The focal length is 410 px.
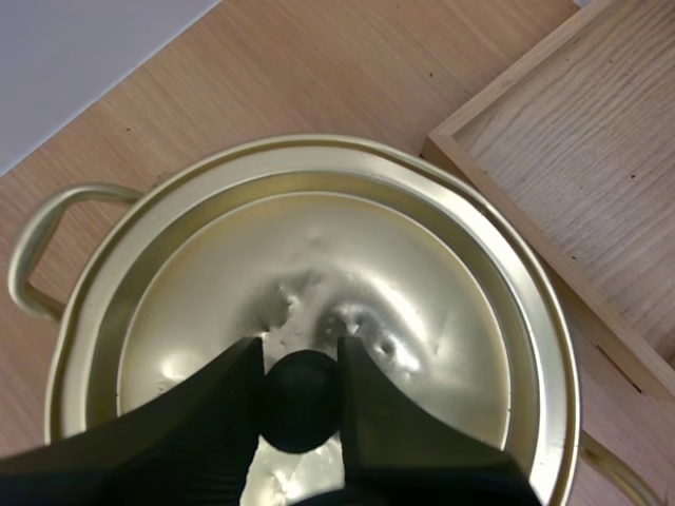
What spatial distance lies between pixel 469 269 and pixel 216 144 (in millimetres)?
158

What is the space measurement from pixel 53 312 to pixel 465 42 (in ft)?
0.770

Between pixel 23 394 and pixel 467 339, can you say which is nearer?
pixel 467 339

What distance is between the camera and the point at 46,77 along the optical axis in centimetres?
24.1

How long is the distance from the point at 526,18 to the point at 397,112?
92 millimetres

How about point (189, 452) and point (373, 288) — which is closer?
point (189, 452)

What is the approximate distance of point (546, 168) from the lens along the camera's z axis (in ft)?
0.678

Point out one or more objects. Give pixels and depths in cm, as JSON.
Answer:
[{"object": "black knob", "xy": [301, 407], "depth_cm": 11.3}]

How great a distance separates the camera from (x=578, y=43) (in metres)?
0.215

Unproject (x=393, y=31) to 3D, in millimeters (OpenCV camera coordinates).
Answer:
(29, -123, 233)

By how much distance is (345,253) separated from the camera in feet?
0.464

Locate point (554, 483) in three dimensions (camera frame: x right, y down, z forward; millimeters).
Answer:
(65, 73, 125)

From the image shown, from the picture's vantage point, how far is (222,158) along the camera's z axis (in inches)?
5.64

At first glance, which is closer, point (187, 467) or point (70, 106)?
point (187, 467)

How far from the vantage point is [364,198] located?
0.143m

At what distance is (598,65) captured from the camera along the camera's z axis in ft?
0.698

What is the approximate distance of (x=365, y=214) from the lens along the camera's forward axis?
14.2 cm

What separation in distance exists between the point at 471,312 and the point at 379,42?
16.8 cm
